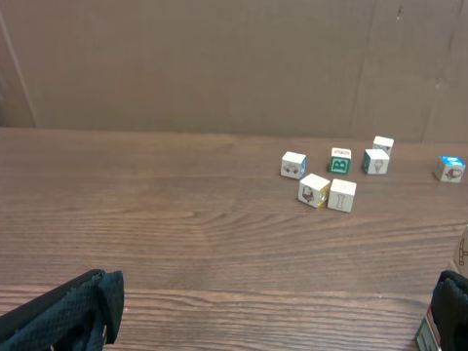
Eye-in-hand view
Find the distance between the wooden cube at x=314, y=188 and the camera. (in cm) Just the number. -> 40.3
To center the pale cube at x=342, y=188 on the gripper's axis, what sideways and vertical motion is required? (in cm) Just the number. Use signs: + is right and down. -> 10.0, 11.9
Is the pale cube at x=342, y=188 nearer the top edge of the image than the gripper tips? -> yes
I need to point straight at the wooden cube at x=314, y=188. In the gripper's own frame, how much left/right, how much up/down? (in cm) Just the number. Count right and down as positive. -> 6.4, 11.9
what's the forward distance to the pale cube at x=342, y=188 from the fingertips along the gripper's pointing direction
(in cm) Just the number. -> 28.5
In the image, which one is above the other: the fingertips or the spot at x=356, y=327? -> the fingertips
